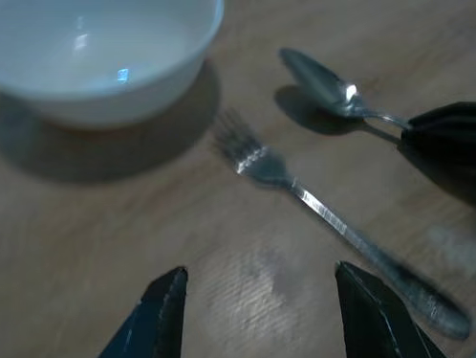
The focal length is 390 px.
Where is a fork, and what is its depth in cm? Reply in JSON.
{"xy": [253, 160], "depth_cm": 23.5}
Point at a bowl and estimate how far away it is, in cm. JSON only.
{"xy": [92, 62], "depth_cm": 26.3}
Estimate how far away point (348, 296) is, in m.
0.10
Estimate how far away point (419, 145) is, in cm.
23.7
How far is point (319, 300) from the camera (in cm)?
19.2
